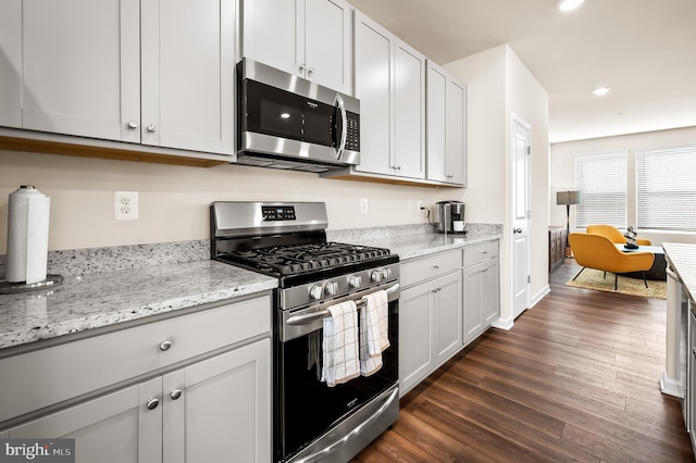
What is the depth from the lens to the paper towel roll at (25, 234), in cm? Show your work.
Edges: (30, 185), (26, 284)
Physical size across the view ≈ 32.1 cm
Size in pixels = √((30 - 26)² + (284 - 185)²) = 99 px
Focal length ≈ 320 px
Depth = focal length × physical size / size in pixels = 320 × 32.1 / 99 = 103.8 cm
